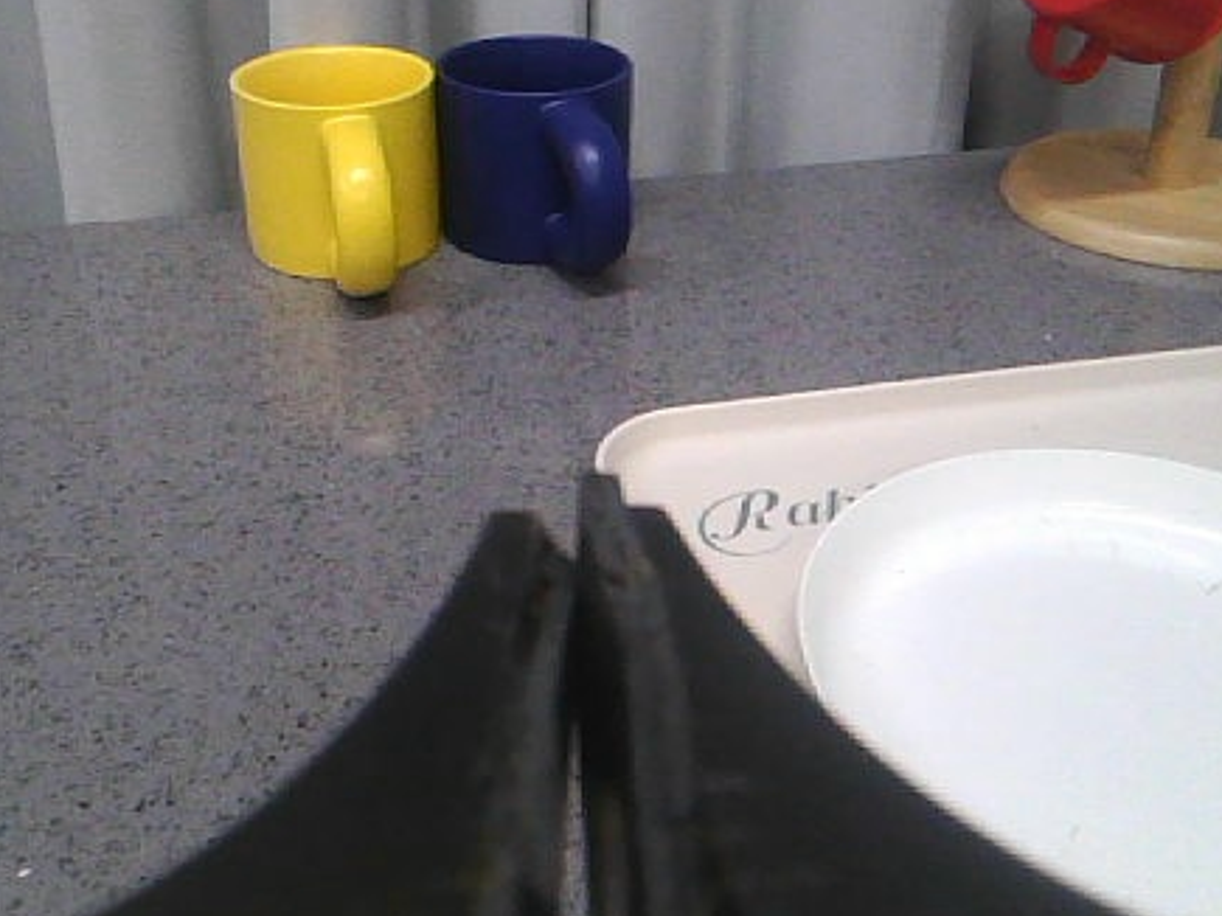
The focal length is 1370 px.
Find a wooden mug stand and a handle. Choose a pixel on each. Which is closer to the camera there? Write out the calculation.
Wooden mug stand: at (1175, 195), depth: about 64.7 cm
Handle: at (363, 237), depth: about 54.8 cm
Depths: 54.8 < 64.7
Closer: handle
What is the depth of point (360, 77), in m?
0.635
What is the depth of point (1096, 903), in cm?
6.3
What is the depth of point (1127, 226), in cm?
61.6
